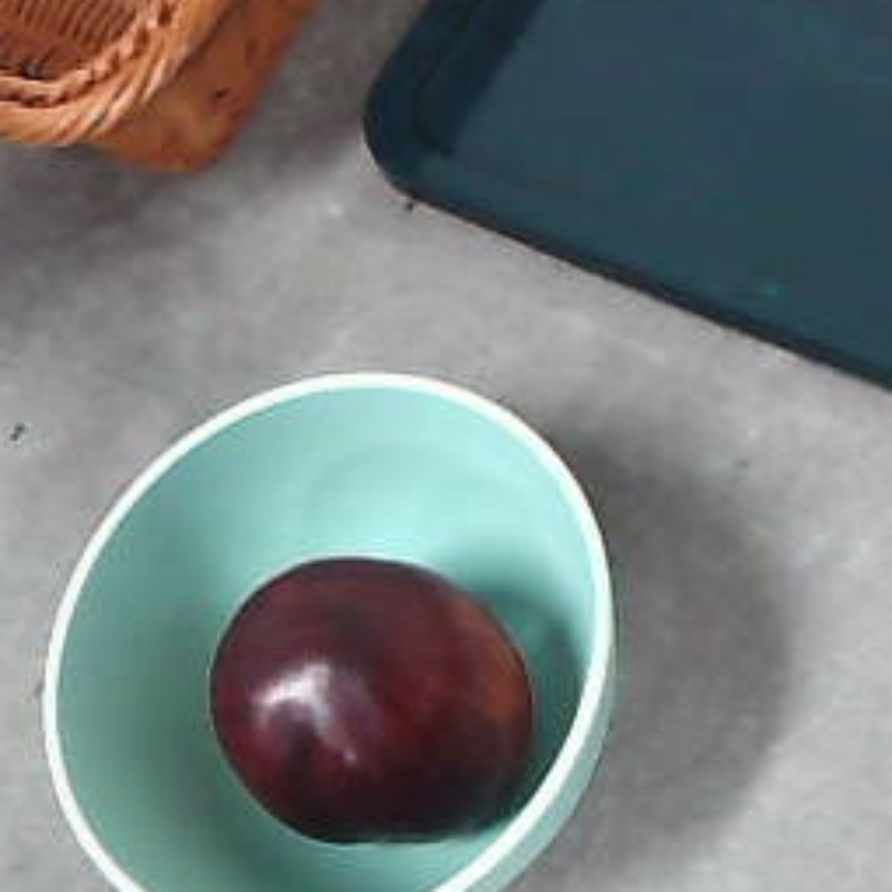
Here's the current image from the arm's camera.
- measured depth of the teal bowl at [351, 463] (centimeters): 34.3
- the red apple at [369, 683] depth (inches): 11.6
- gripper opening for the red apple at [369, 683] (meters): 0.064
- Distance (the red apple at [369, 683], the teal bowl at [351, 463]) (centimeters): 6.7
